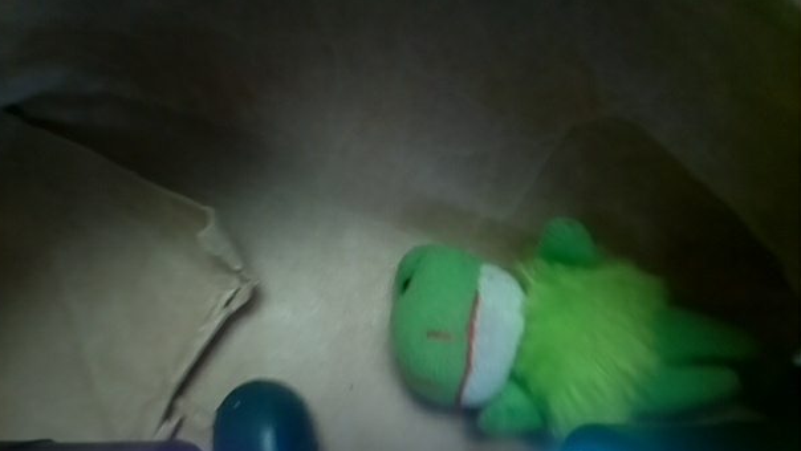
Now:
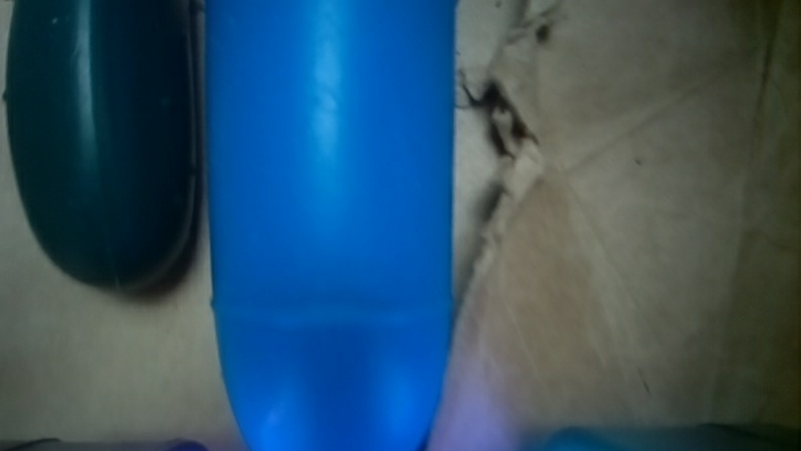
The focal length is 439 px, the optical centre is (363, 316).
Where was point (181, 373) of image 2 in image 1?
out of view
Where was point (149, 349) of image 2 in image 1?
out of view
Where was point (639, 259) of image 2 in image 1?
out of view
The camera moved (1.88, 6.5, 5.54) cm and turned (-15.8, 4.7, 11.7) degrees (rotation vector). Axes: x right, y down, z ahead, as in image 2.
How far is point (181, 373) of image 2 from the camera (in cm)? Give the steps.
Match in image 1: out of view, so can't triangulate
Depth ≈ 7.6 cm
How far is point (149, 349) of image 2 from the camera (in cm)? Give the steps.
Match in image 1: out of view, so can't triangulate
Depth ≈ 7.5 cm
